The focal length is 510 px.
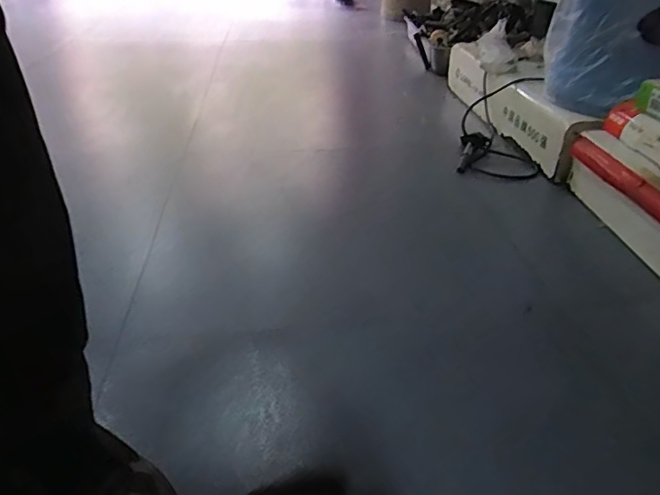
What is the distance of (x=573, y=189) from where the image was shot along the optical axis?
104.5cm

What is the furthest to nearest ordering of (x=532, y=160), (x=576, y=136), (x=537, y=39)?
(x=537, y=39) > (x=532, y=160) > (x=576, y=136)

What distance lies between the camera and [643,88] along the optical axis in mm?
972

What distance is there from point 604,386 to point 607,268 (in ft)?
1.354

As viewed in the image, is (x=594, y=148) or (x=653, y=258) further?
(x=594, y=148)

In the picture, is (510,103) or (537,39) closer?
(510,103)

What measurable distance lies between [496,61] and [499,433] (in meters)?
1.019

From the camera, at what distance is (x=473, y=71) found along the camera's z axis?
147.4 centimetres

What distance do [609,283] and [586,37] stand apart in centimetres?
51.2

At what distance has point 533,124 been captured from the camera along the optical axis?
1145 millimetres

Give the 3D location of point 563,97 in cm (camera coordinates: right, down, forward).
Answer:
(52.4, -33.5, 110.4)

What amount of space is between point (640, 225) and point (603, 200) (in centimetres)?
12.0

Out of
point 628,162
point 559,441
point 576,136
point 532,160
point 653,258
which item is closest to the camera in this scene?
point 559,441

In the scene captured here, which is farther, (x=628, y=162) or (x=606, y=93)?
(x=606, y=93)

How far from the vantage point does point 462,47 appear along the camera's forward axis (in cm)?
156.5

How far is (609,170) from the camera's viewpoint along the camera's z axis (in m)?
0.917

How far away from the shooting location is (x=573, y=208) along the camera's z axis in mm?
1051

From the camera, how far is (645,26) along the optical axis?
98.2cm

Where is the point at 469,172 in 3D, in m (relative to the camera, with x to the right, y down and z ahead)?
(0.320, -0.171, 1.142)

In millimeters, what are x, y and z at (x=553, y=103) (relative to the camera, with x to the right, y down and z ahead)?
(509, -327, 1126)

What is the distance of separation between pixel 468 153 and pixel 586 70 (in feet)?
0.986

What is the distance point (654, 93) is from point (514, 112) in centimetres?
34.1

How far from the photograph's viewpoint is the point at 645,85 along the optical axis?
0.970 m
